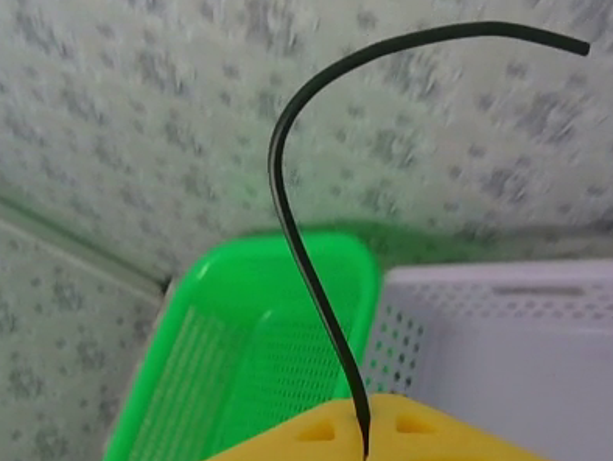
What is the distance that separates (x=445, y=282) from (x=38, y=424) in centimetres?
59.4

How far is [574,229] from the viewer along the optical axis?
453mm

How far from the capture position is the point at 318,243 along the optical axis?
54.4 cm

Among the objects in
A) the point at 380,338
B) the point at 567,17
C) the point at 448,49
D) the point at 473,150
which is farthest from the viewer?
the point at 380,338

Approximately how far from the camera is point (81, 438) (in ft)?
2.747

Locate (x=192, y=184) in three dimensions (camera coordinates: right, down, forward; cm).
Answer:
(-10.8, -4.4, 59.1)

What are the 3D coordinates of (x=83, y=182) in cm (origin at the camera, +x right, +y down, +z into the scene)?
(-23.8, -5.2, 67.3)

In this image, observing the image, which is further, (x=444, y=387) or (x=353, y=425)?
(x=444, y=387)

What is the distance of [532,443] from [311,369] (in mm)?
233

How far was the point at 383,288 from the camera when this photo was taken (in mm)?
480

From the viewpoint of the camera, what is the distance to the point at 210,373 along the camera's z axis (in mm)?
649

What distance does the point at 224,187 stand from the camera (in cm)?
57.3

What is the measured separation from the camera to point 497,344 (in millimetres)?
479

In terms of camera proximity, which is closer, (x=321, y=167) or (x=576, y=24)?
(x=576, y=24)

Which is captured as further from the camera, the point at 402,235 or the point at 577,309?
the point at 402,235

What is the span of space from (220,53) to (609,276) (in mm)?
283

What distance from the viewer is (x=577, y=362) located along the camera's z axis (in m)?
0.430

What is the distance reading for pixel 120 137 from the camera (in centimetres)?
54.6

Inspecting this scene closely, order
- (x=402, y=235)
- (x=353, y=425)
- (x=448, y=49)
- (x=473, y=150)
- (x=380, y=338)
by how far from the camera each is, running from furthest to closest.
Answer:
(x=402, y=235) → (x=380, y=338) → (x=473, y=150) → (x=448, y=49) → (x=353, y=425)

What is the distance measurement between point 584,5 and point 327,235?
310 mm

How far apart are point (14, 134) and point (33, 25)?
210 mm

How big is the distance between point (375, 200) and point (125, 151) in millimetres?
237

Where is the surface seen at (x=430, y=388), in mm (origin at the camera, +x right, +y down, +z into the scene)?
(103, 130, 502)
